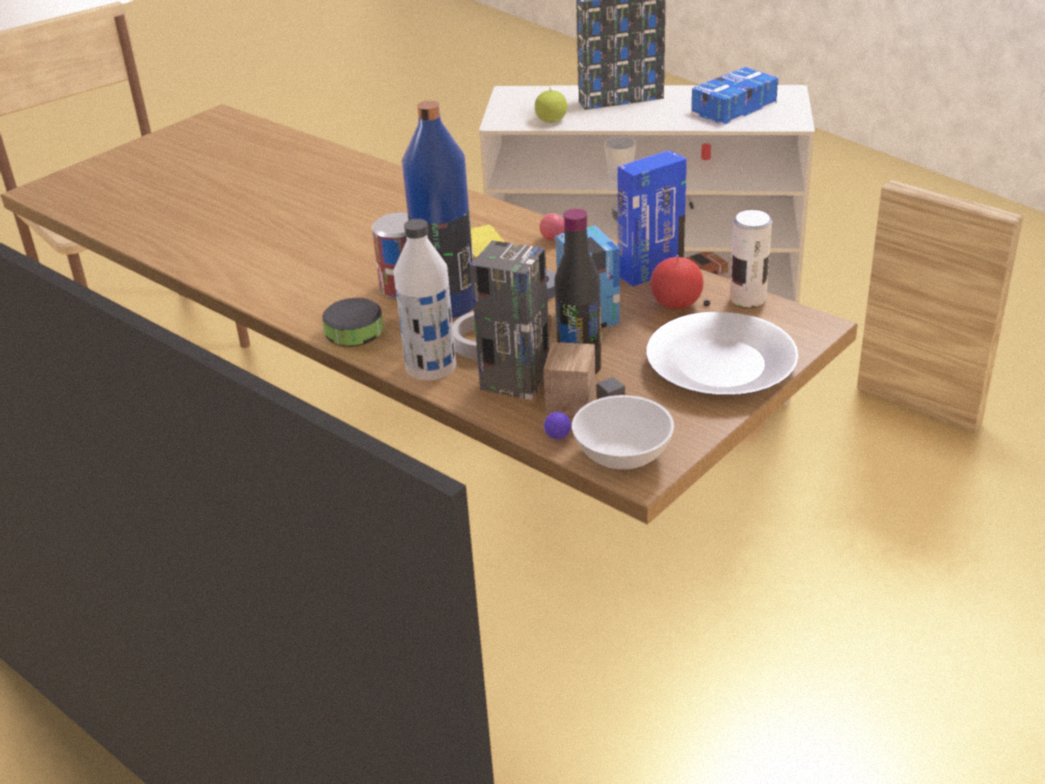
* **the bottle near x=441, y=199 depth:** 5.7 ft
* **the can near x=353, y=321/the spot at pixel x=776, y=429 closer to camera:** The can near x=353, y=321
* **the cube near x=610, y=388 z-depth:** 5.4 ft
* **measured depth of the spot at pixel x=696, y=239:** 9.6 ft
